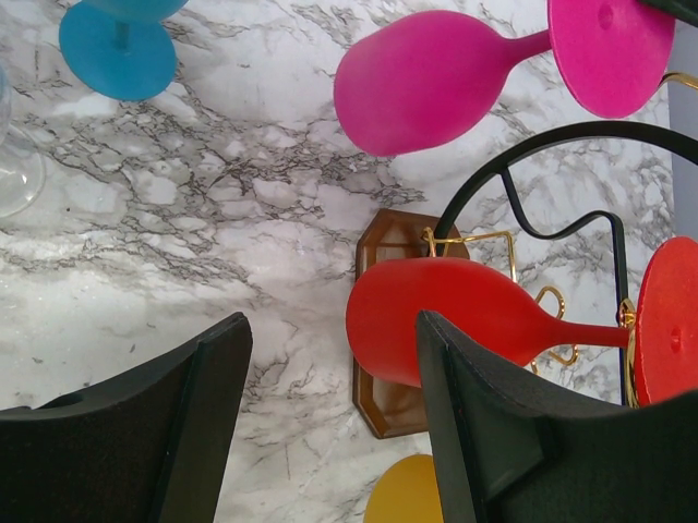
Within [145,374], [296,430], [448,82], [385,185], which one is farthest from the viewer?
[385,185]

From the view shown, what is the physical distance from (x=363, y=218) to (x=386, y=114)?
0.532 feet

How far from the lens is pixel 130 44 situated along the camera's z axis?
30.8 cm

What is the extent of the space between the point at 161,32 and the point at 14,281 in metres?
0.21

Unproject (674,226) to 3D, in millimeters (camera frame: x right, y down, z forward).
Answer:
(554, -71, 729)

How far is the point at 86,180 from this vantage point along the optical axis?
0.29 m

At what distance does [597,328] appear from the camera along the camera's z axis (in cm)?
17.8

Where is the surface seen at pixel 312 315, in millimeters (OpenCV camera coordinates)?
(-36, 42, 376)

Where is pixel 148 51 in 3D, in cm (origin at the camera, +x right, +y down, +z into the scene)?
(-15.2, -16.0, 31.4)

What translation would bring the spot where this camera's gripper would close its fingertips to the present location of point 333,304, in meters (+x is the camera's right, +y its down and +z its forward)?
(-0.011, 0.015, 0.238)

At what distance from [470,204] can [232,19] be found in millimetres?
298

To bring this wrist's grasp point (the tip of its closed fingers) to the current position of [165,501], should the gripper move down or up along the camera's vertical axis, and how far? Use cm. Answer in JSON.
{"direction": "down", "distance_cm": 2.5}

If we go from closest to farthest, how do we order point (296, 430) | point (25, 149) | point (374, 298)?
point (374, 298) → point (25, 149) → point (296, 430)

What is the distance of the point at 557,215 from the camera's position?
0.56 metres

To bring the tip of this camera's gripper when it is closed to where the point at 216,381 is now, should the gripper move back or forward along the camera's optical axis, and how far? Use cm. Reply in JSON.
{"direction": "back", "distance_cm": 4.0}

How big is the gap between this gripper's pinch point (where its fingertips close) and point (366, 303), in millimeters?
105

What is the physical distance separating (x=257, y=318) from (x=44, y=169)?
0.18m

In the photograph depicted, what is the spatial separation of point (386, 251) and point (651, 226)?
536 millimetres

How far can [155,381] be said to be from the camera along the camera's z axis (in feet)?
0.28

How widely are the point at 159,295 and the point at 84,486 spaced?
0.28 m

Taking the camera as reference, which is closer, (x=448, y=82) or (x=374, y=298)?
(x=448, y=82)

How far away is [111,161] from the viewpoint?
0.30 metres

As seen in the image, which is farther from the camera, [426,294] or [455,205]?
[455,205]

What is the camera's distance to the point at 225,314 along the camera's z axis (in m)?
0.34

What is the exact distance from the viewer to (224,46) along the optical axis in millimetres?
348

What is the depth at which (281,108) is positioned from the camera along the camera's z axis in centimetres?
37.1
